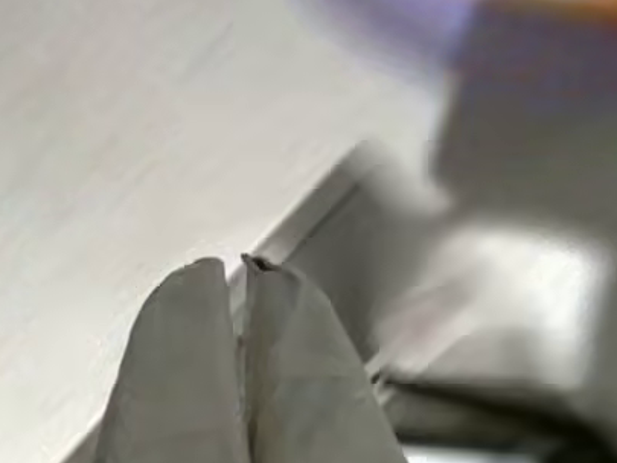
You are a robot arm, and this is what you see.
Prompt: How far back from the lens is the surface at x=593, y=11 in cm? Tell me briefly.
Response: Estimated at 28.6 centimeters.

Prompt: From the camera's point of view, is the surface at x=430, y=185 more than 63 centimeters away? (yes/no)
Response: no

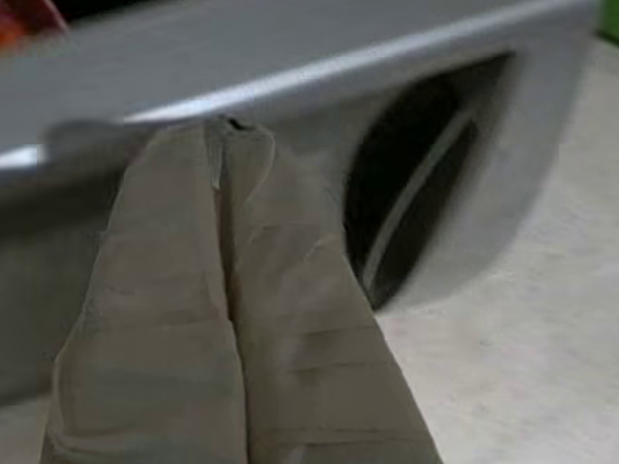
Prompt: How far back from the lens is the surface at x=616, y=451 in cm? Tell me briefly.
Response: Estimated at 46.0 centimeters.

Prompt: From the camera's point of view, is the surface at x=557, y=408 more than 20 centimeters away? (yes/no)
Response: yes

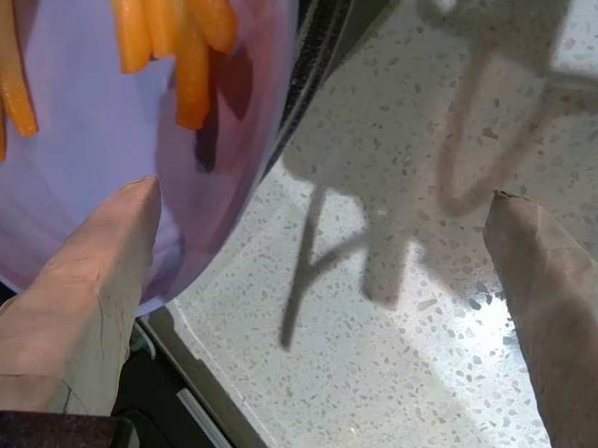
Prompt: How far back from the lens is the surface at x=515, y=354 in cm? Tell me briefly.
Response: Estimated at 17.5 centimeters.

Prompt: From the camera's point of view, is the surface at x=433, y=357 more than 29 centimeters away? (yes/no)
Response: no

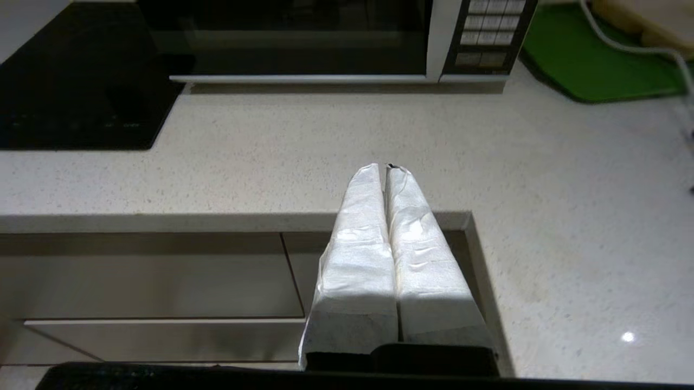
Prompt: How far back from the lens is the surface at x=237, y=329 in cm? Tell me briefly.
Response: Estimated at 73.2 centimeters.

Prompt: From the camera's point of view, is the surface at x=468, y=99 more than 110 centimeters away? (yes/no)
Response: no

